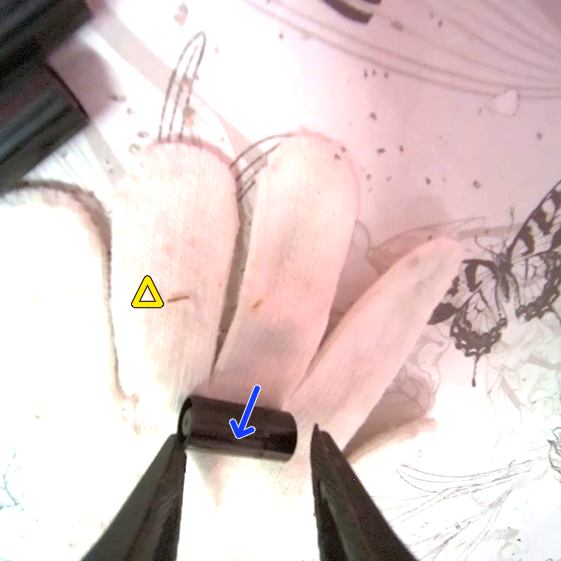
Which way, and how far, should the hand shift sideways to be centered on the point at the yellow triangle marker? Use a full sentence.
Measured sideways from the fingers, the position of the point at the yellow triangle marker is 29 mm left.
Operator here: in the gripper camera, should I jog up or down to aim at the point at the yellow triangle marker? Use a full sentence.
Judging by the wrist camera, the tool tip reaches alignment with the point at the yellow triangle marker by moving up.
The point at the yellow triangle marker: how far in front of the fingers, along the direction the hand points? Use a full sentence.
Depth-wise, along the approach, the point at the yellow triangle marker lies in front of the fingers by 14 mm.
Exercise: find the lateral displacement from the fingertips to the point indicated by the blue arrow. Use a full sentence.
For the fingers to line up with the point indicated by the blue arrow, the hand should shift 3 mm left.
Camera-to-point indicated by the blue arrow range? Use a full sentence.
The camera is separated from the point indicated by the blue arrow by 88 mm.
